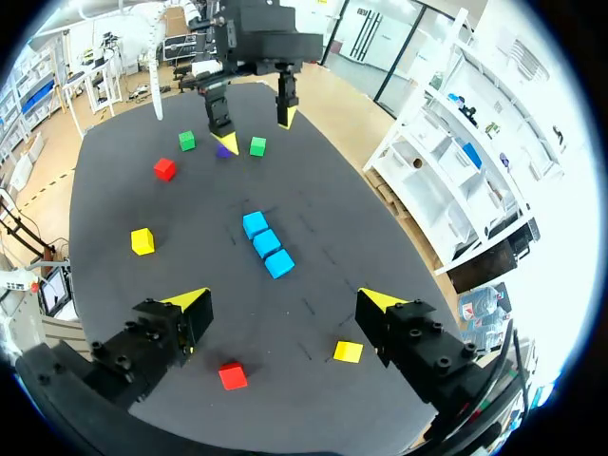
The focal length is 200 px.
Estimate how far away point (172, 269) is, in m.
0.27
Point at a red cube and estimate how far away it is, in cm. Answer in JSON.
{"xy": [233, 377], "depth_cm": 18.9}
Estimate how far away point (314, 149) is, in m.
0.48
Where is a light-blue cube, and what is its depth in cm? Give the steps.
Location: (279, 263)
Endpoints: (269, 270), (290, 256)
Span in pixels = √((290 - 269)² + (270 - 256)²) = 25 px
Actual span ≈ 3.6 cm
Distance from the camera = focal length · actual span / span in pixels = 200 · 3.6 / 25 = 28.8 cm
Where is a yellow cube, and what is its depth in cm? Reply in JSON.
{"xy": [142, 239], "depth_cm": 24.3}
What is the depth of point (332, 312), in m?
0.30
